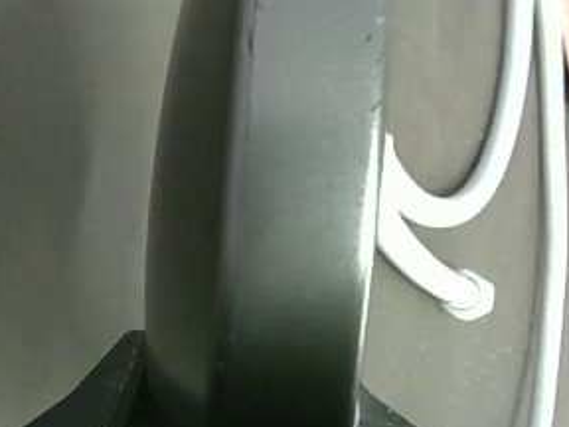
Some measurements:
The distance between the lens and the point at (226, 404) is 7.4 cm.
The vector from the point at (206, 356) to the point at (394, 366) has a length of 27.6 cm.
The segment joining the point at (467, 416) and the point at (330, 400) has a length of 37.4 cm.
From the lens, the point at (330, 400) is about 7.5 cm away.
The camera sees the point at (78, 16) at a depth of 18.4 cm.
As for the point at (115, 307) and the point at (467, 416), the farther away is the point at (467, 416).
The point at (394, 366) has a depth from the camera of 34.2 cm.
